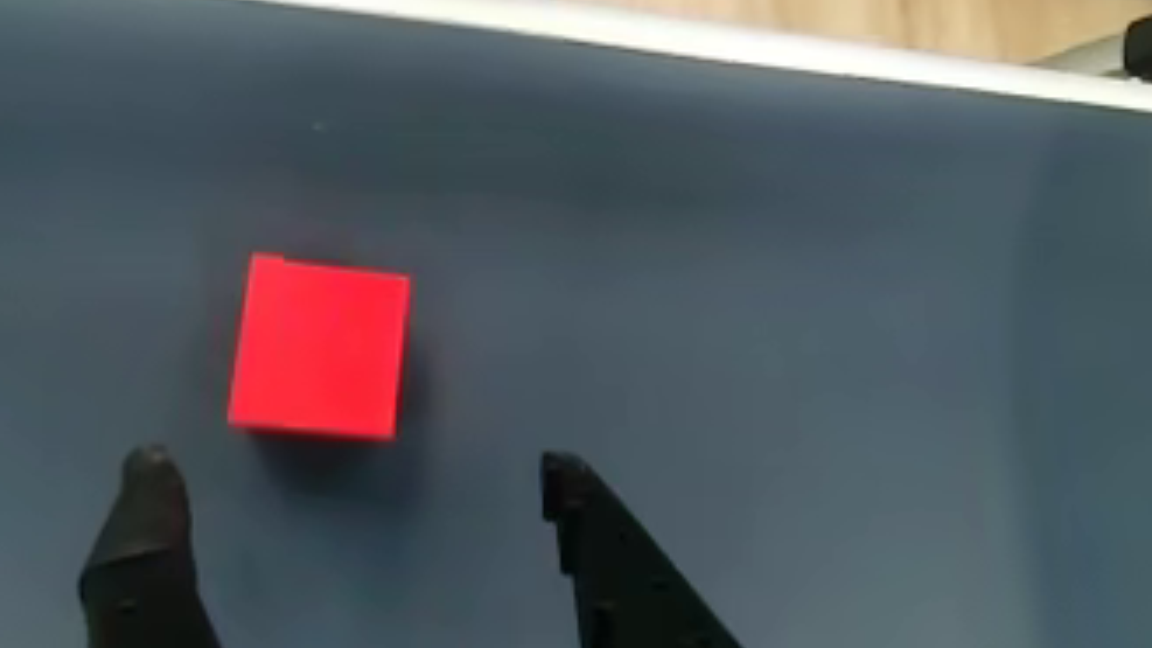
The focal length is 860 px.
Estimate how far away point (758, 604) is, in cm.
19.3
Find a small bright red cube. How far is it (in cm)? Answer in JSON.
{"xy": [316, 373], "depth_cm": 15.8}
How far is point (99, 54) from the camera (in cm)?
19.2
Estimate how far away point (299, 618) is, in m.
0.18
